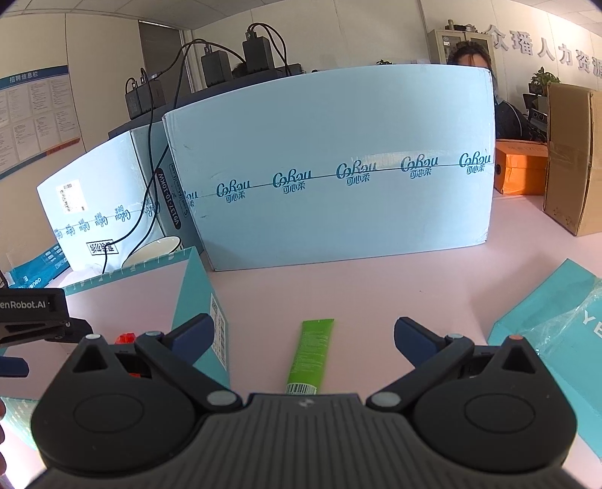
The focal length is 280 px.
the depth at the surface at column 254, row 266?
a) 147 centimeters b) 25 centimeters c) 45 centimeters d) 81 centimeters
c) 45 centimeters
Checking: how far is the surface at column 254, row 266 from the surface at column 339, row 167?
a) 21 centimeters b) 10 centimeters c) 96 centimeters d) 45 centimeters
a) 21 centimeters
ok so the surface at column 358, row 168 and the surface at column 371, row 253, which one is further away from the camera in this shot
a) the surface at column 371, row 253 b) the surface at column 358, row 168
a) the surface at column 371, row 253
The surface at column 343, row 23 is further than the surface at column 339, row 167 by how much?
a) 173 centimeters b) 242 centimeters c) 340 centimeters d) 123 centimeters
b) 242 centimeters
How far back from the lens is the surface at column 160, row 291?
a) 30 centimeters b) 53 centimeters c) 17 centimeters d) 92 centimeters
a) 30 centimeters
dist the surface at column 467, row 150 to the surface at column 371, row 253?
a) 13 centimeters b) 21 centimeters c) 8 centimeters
b) 21 centimeters
